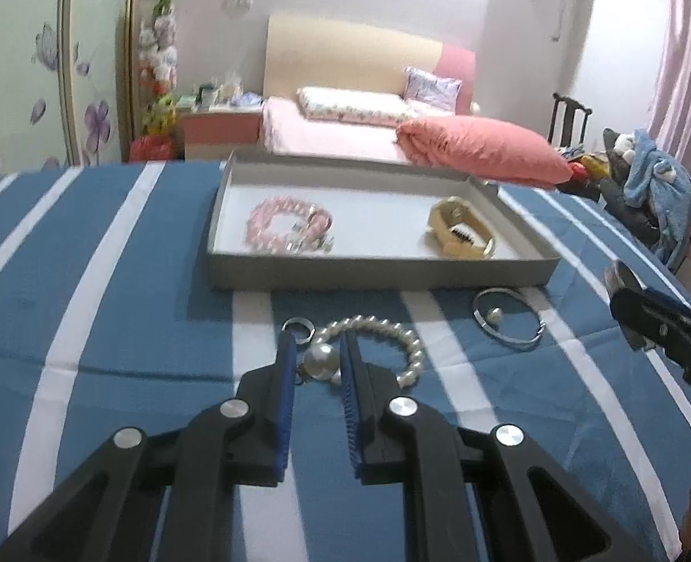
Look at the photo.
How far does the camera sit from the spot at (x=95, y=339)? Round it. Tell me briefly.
Roughly 19 centimetres.
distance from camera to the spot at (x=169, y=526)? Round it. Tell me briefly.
About 4 centimetres from the camera.
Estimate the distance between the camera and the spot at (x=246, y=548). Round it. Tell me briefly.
12 centimetres.
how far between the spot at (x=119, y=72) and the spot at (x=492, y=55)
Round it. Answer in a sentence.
I get 258 centimetres.
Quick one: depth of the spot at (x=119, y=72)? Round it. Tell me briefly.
About 144 centimetres.
